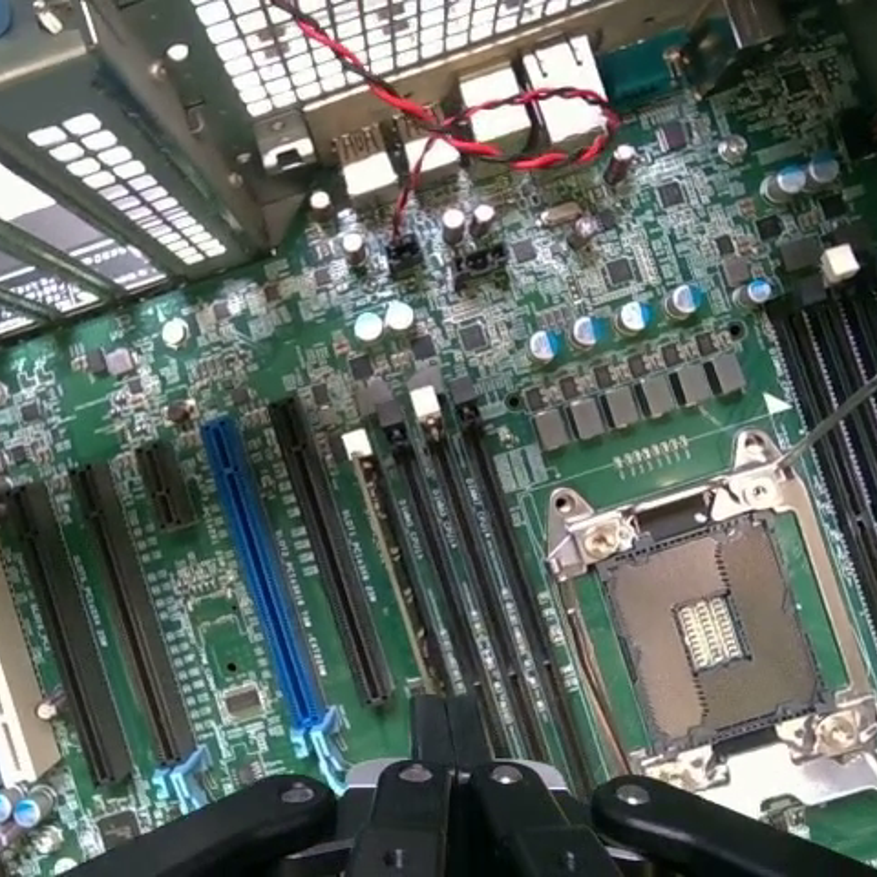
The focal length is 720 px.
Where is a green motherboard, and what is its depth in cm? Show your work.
Pixel: (605, 421)
Endpoints: (325, 225), (572, 784)
Apparent span = √((572 − 325)² + (784 − 225)²) = 611 px
Real span ≈ 17.8 cm
Distance from the camera = focal length × real span ÷ apparent span = 720 × 17.8 ÷ 611 = 21.0 cm
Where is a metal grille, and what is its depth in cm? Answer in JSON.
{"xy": [276, 68], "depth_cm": 15.8}
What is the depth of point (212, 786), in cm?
21.2
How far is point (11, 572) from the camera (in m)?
0.215
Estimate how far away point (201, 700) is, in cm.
21.2
